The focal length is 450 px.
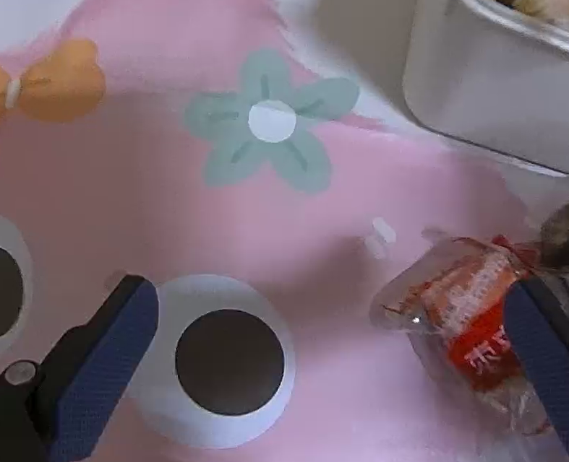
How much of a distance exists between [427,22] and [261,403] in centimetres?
15.6

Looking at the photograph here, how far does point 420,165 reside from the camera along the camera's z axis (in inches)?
7.39

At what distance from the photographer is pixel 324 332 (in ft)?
0.550

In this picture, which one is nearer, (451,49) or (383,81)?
(451,49)

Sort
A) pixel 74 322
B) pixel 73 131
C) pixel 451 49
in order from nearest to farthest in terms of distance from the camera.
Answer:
1. pixel 451 49
2. pixel 74 322
3. pixel 73 131

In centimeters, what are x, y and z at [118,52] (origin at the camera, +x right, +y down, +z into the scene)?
(-8.5, -8.6, 20.0)

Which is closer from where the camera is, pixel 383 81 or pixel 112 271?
pixel 112 271

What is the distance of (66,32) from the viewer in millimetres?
203

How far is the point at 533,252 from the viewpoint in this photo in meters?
0.172

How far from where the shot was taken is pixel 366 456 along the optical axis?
15.4cm

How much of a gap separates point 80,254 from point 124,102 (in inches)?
2.87

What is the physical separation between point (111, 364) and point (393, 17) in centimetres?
21.0

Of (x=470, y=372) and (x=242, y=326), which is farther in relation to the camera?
(x=242, y=326)

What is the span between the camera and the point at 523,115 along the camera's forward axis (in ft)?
0.496

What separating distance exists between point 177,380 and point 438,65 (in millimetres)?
154

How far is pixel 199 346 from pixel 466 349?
9.7 centimetres

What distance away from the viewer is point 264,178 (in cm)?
18.4

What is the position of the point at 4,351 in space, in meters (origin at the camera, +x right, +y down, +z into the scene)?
(-0.119, 0.056, 0.159)

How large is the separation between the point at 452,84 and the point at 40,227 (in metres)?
0.180

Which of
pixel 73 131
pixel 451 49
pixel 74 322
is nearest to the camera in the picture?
pixel 451 49

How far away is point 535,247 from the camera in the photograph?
173mm

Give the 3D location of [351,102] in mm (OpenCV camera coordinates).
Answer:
(31, -59, 196)

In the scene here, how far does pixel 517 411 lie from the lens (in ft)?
0.425
